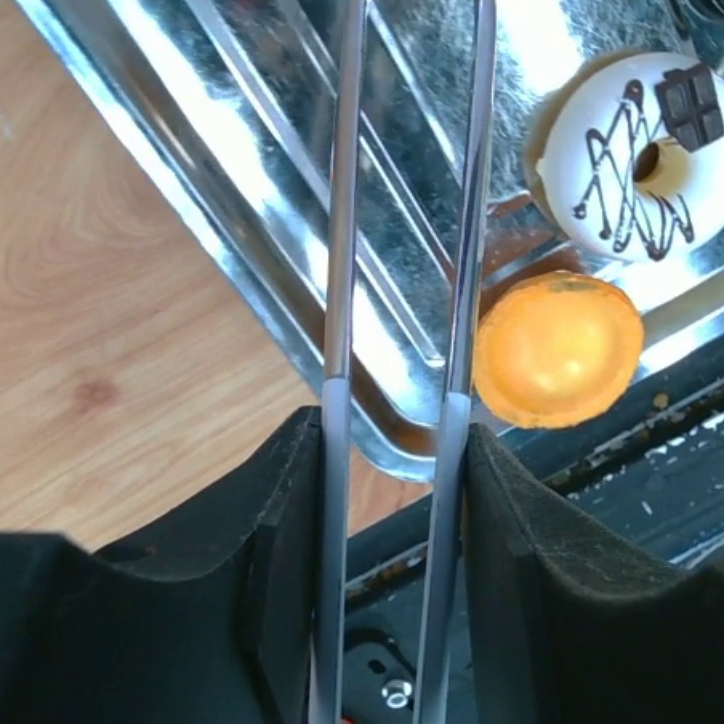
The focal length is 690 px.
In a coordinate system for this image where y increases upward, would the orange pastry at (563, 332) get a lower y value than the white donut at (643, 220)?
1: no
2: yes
2
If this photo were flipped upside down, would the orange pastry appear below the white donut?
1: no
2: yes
1
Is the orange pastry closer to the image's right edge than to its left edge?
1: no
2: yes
2
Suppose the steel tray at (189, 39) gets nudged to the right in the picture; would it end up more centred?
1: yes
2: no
1
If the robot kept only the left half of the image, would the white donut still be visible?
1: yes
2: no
2
